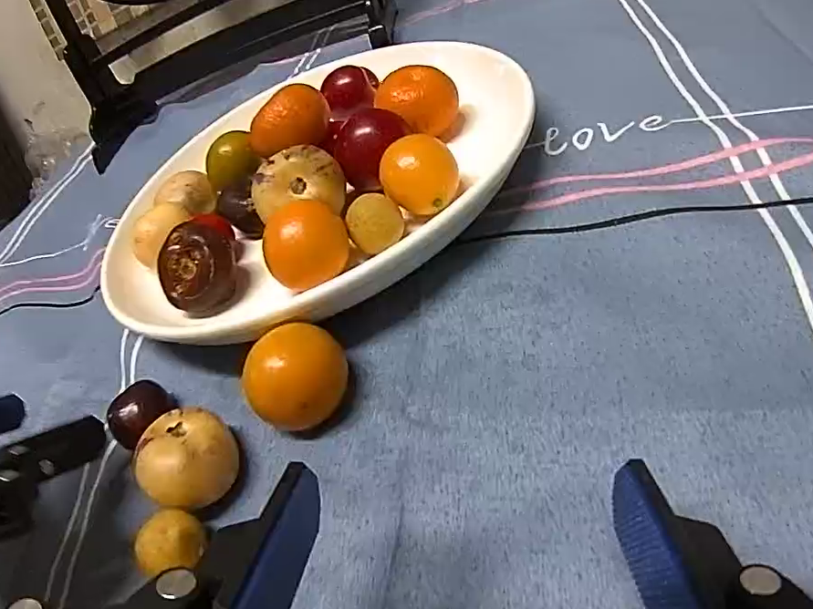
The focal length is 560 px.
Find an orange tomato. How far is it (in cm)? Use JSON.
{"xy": [419, 168], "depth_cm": 23.2}
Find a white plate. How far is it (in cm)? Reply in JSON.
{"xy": [495, 89], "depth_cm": 28.7}
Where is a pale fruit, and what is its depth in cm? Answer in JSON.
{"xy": [185, 459], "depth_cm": 16.9}
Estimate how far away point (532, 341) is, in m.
0.20
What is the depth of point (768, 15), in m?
0.31
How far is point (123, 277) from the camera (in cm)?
26.6
